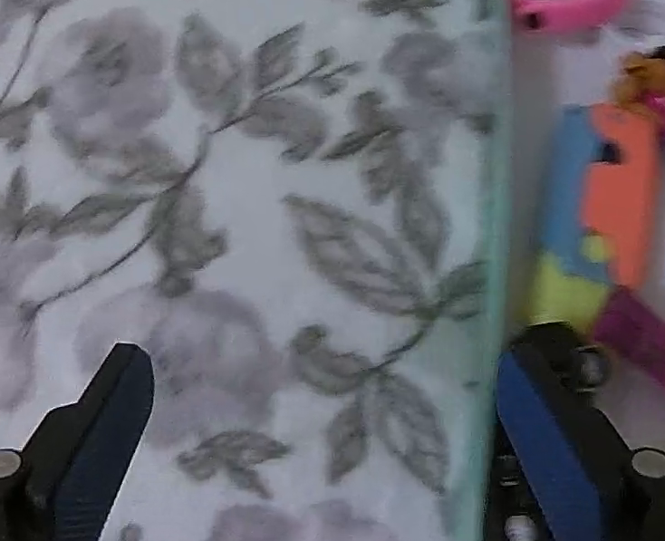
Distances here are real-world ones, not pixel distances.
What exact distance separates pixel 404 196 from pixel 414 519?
0.114m

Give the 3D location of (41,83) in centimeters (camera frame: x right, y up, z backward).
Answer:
(-13.1, 8.1, -21.5)

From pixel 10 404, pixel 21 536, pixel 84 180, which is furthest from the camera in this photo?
pixel 84 180

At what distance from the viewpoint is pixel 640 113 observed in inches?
7.11

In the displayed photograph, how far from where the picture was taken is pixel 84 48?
219mm

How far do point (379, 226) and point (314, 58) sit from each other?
0.251ft

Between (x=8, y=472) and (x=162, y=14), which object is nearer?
(x=8, y=472)

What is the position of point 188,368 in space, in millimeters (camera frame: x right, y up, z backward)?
(-49, -34, -186)

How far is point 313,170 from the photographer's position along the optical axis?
0.203 m

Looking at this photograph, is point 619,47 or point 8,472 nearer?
point 8,472

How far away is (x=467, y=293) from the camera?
0.630 ft

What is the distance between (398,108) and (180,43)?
3.85 inches

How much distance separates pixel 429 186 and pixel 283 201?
54mm

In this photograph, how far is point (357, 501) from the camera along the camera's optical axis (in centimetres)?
17.4

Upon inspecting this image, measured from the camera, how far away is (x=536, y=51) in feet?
0.696

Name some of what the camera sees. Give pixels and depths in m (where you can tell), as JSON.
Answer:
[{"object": "tray", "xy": [492, 220]}, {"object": "black toy car", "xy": [520, 518], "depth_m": 0.143}, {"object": "floral bedcover", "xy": [34, 91], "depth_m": 0.214}]

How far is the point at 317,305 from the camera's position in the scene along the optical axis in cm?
19.1

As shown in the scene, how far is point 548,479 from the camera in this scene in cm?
8.6
